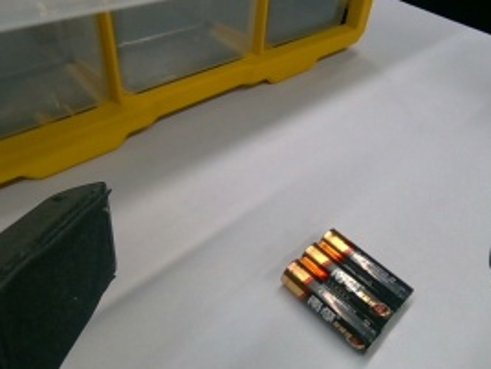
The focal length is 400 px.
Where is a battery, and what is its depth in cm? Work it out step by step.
Pixel: (334, 311)
Edge pixels: (285, 268), (371, 343)
Apparent span = √((371 - 285)² + (343 - 268)²) = 114 px
True span ≈ 4.9 cm
Depth = focal length · true span / apparent span = 400 · 4.9 / 114 = 17.2 cm
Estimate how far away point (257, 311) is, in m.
0.182
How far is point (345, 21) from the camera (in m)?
0.384
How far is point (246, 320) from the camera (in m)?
0.179
